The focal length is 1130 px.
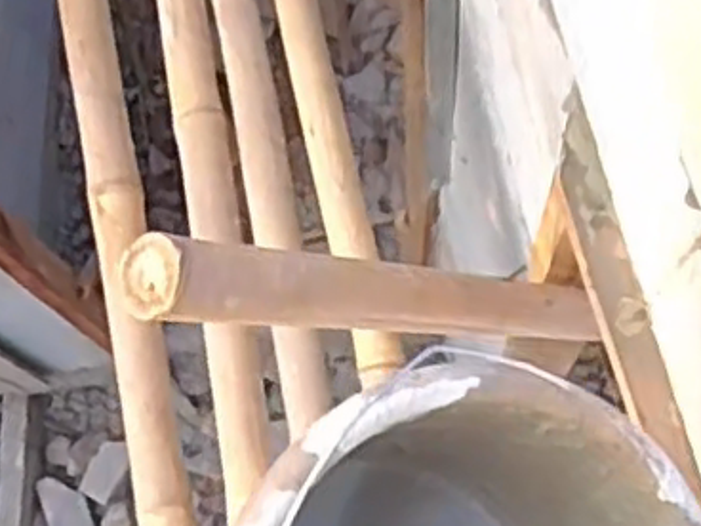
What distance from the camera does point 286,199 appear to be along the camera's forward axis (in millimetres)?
1383

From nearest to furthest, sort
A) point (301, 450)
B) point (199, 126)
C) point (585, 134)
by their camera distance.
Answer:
1. point (301, 450)
2. point (585, 134)
3. point (199, 126)

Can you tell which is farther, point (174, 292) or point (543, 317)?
point (543, 317)

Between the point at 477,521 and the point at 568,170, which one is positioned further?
the point at 568,170

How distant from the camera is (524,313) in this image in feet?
3.602

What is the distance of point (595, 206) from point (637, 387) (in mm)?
158

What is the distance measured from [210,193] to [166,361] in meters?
0.224

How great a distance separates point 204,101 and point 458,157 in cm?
76.0

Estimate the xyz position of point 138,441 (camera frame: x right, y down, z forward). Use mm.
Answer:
(-238, 200, 1273)

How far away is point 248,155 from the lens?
53.82 inches

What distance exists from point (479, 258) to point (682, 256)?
152.5 centimetres

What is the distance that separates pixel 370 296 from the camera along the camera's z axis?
0.937 metres

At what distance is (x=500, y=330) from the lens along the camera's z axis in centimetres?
107.3

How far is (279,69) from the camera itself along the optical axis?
1428mm

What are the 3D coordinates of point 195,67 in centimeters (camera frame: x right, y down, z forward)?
(-19.0, -23.9, 139.8)

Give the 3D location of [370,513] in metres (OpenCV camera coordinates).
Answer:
(0.011, 0.142, 0.640)

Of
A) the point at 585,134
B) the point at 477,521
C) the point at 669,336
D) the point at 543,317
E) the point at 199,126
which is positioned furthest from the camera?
the point at 199,126

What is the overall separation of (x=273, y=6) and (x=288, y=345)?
0.983 m

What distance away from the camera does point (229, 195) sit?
1366mm

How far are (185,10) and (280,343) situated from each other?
0.969 metres

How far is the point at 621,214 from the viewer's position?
3.050 ft

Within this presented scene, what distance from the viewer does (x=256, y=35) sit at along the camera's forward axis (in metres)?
1.432

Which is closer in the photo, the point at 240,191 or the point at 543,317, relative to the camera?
the point at 543,317
